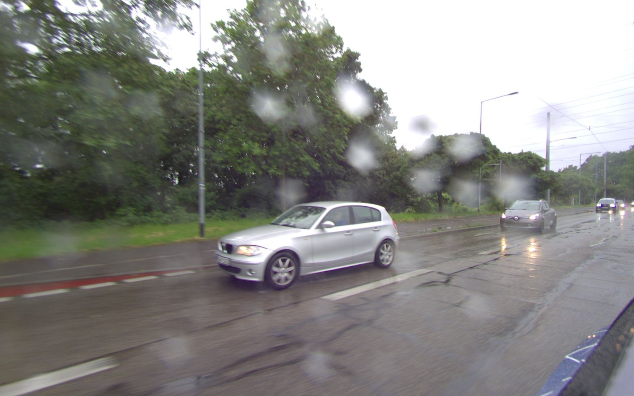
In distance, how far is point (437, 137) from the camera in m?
22.4

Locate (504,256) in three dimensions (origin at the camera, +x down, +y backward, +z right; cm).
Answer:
(151, -822, 481)

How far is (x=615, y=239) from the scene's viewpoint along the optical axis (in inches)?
458

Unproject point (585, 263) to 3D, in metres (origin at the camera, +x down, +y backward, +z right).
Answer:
(1.53, -7.52, 6.26)

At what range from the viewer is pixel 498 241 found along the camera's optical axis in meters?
11.2

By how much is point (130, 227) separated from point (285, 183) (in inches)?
386

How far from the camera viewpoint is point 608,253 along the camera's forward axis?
8.84 meters

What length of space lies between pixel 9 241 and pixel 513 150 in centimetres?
3210

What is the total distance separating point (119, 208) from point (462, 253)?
45.9ft

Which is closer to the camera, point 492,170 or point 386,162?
point 386,162

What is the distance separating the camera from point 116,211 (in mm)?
14531

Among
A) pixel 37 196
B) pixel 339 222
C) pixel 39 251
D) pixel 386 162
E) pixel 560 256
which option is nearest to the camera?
pixel 339 222

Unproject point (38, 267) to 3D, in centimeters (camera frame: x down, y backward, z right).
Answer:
(145, -676, -565)

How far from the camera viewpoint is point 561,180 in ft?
117

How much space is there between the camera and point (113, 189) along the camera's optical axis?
16.3m

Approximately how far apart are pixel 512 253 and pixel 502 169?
1709 centimetres

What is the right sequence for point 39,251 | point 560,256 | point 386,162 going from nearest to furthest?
point 39,251 → point 560,256 → point 386,162

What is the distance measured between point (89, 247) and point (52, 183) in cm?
1008

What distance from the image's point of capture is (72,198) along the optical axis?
1410 cm

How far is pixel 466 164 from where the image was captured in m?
22.3

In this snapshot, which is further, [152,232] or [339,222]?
[152,232]

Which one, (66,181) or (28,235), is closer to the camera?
(28,235)

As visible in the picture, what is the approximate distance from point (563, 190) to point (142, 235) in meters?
57.8
